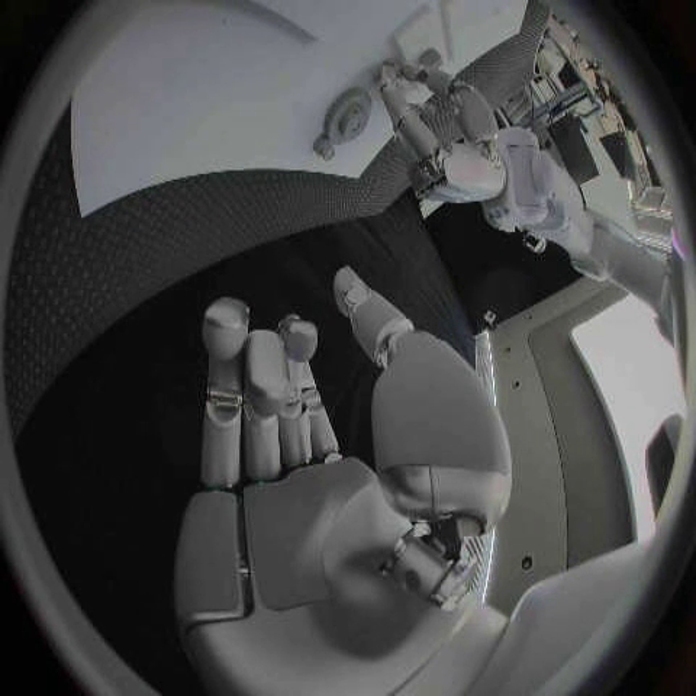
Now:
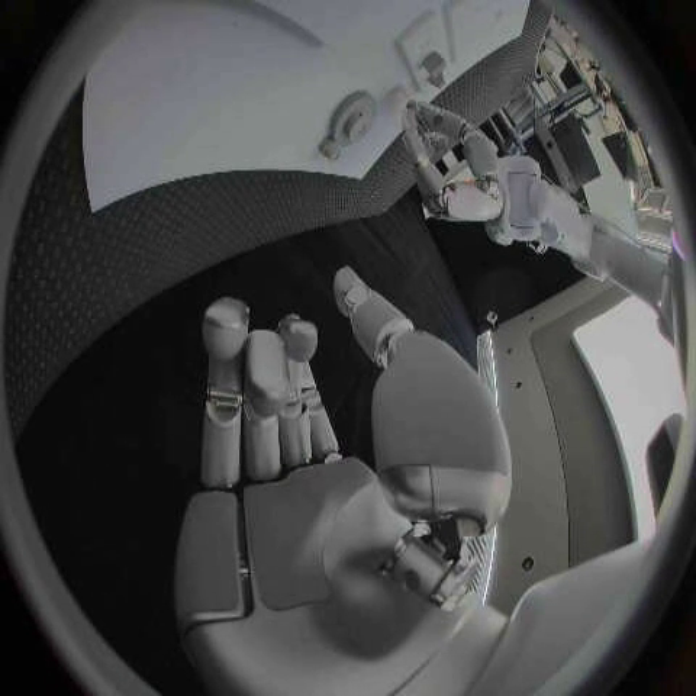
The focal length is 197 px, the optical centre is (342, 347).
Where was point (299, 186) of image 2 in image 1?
[295, 186]
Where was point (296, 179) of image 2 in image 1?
[292, 178]
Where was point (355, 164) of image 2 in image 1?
[352, 163]
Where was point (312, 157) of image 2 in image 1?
[307, 156]
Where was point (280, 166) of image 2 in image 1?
[275, 165]
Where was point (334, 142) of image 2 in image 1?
[329, 141]
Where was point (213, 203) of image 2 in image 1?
[209, 204]
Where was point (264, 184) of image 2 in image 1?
[260, 184]
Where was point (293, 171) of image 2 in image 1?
[289, 171]
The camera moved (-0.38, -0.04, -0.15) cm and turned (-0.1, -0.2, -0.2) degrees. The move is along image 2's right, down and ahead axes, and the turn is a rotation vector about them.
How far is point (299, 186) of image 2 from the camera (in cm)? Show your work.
Match in image 1: (295, 186)
Lens distortion: too large to triangulate
Depth ≈ 23.9 cm
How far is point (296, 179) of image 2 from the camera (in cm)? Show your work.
Match in image 1: (292, 178)
Lens distortion: too large to triangulate
Depth ≈ 22.0 cm
